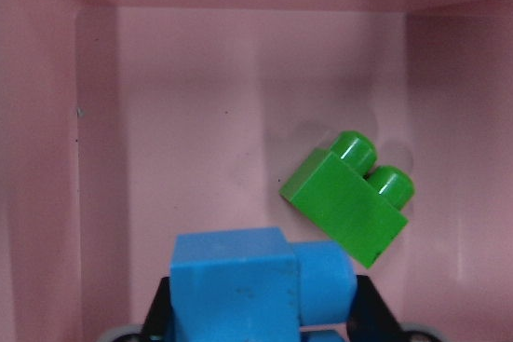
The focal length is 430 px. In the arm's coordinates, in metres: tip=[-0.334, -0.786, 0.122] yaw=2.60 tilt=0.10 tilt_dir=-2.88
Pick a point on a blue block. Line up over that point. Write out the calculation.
Blue block: pixel (232, 279)
Going straight down, the gripper lands at: (269, 293)
Error right in the image ≈ -0.015 m
Error up in the image ≈ 0.018 m
Image right, in the arm's axes = (cos(yaw), sin(yaw)) = (cos(2.60), sin(2.60)) = (-0.857, 0.516)
Image up, in the arm's axes = (-sin(yaw), cos(yaw)) = (-0.516, -0.857)
Move = error right * image right + error up * image up = -0.015 * (-0.857, 0.516) + 0.018 * (-0.516, -0.857) = (0.004, -0.023) m
Target = tip + move = (-0.334, -0.786) + (0.004, -0.023) = (-0.330, -0.809) m
Length of the move = sqrt(0.004^2 + (-0.023)^2) = 0.023 m
Lined up to begin with (within 0.02 m)? 0.023 >= 0.02, so no
